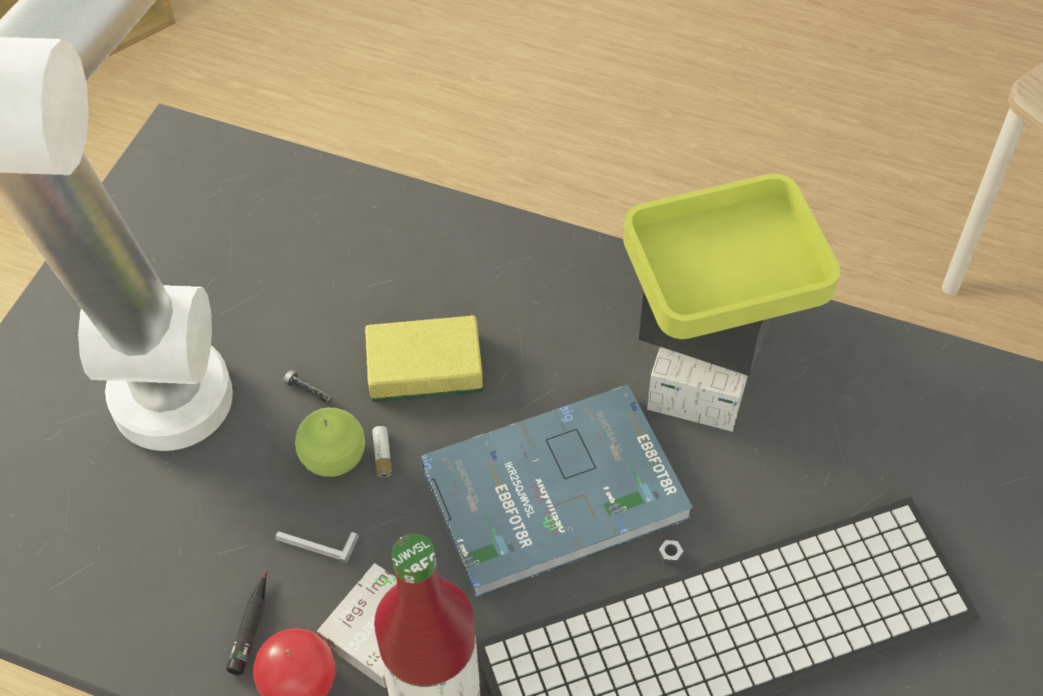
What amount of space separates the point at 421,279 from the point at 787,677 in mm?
558

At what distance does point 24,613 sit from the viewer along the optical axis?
1316 mm

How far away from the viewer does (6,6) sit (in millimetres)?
2743

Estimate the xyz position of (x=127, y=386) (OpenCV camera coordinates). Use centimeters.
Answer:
(-38.3, 3.8, 141.2)

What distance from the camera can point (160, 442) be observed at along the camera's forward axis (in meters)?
1.394

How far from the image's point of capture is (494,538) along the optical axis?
1.330 m

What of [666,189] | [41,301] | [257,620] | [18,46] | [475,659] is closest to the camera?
[18,46]

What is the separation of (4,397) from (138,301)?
307mm

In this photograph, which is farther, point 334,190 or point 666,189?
point 666,189

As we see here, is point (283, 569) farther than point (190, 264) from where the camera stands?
No

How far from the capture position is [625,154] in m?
2.627

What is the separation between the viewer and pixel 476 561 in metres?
1.317

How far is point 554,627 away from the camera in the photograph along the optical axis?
1.285 metres

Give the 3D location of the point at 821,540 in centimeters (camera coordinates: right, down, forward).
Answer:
(27.5, 17.6, 133.1)

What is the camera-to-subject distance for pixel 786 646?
50.11 inches

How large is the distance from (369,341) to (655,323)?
28.6 centimetres

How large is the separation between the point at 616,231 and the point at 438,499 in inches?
49.00
